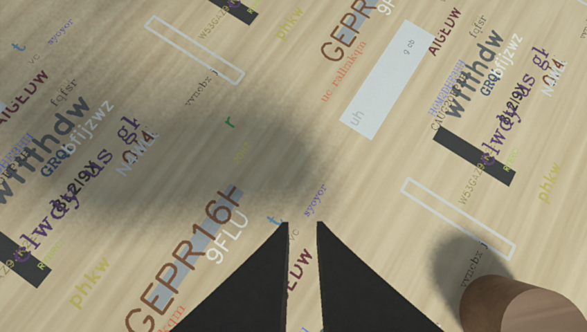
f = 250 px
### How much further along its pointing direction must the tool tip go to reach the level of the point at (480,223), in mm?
26 millimeters

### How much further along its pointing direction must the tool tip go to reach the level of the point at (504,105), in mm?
67 millimeters

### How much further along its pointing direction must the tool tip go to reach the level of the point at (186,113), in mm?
52 millimeters

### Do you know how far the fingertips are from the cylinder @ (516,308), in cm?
9 centimeters

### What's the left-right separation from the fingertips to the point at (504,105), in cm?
Right by 12 centimeters

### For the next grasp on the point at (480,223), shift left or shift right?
Right

